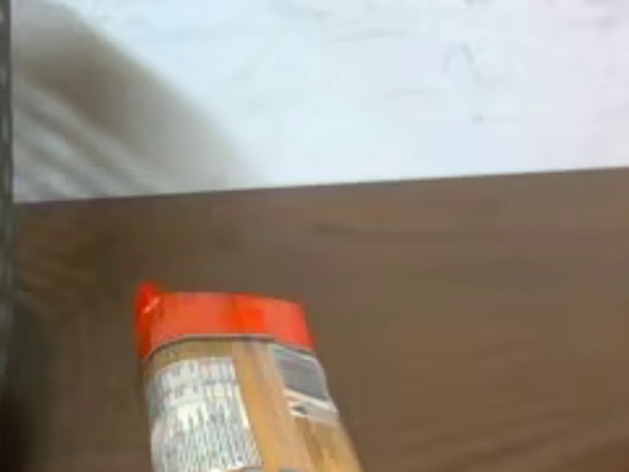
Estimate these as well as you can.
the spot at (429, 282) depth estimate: 53 cm
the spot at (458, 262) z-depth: 56 cm
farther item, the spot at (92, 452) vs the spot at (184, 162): the spot at (184, 162)
